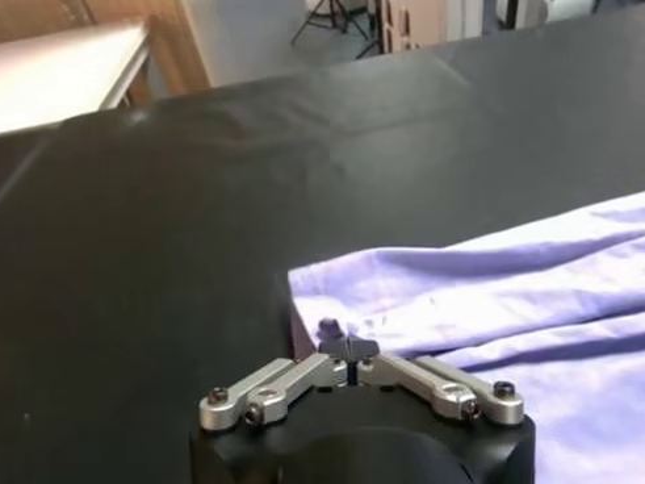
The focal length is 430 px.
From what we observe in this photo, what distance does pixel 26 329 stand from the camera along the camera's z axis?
0.319 m

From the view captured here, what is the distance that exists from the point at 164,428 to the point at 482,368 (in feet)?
0.605

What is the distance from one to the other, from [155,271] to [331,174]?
17.2 cm

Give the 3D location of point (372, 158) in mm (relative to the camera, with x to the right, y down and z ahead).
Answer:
(47, -78, 402)

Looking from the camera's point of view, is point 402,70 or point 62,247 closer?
point 62,247

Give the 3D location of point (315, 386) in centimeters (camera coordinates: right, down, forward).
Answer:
(-0.3, 6.2, 18.6)

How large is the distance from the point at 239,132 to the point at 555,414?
0.399 meters

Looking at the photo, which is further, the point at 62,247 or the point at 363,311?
the point at 62,247

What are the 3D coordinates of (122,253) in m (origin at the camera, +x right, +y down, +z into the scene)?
(-0.167, 0.009, 0.363)

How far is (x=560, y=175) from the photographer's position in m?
0.343

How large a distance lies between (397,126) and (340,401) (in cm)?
33.0

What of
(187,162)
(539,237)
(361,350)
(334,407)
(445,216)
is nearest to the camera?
(334,407)

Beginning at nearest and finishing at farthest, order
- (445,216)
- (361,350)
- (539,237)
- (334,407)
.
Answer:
(334,407) → (361,350) → (539,237) → (445,216)

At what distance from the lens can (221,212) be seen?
1.252 feet

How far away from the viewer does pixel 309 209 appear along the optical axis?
1.196 feet

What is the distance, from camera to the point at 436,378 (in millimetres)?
173

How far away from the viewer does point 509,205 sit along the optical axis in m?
0.328

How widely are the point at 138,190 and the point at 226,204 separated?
108mm

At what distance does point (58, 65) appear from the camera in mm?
834

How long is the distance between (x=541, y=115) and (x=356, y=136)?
0.180 meters

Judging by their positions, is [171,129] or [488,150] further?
[171,129]

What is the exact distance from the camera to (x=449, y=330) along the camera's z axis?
254mm

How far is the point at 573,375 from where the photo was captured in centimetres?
23.9
